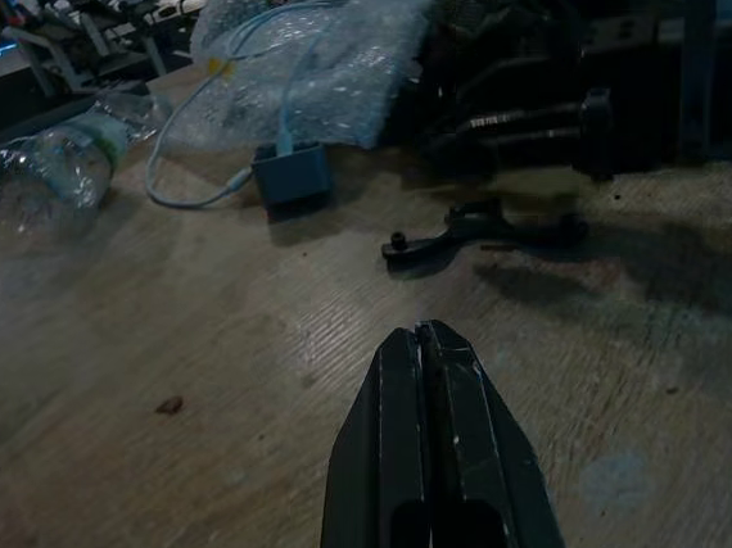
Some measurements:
pixel (4, 434) range from camera:
216 mm
distance camera to pixel (322, 128):
309 mm
measured distance pixel (388, 45) to pixel (322, 128):
64 mm
